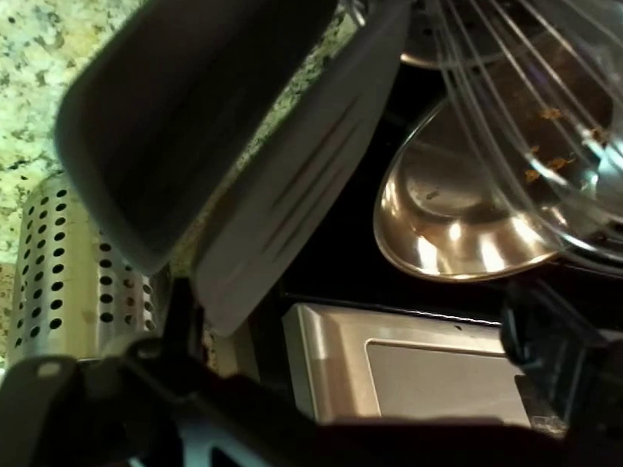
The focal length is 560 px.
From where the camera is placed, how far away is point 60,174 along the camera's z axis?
43.1cm

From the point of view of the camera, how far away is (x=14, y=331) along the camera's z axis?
0.352m

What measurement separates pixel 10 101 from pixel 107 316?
17.1cm

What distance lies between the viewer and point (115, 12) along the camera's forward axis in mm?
355

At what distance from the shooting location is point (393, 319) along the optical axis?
1.589 ft

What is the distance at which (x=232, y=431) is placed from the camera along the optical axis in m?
0.084

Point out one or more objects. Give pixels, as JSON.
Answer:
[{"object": "greyish slotted spatula", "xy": [305, 188]}, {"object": "solid black spatula", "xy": [187, 128]}]

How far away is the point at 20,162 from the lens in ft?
1.368

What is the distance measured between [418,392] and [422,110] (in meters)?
0.217

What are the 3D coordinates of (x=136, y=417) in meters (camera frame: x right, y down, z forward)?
(-0.036, 0.038, 0.111)

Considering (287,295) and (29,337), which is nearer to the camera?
(29,337)

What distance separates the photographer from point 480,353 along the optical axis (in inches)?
20.40

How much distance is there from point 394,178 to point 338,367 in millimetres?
153

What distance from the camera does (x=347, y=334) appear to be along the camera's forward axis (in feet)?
1.462

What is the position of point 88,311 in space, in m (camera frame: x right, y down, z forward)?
(-0.143, 0.050, 0.343)

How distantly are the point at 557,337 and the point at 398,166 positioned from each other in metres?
0.304

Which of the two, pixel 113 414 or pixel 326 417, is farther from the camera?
pixel 326 417

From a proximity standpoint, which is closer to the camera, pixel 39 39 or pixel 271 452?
pixel 271 452
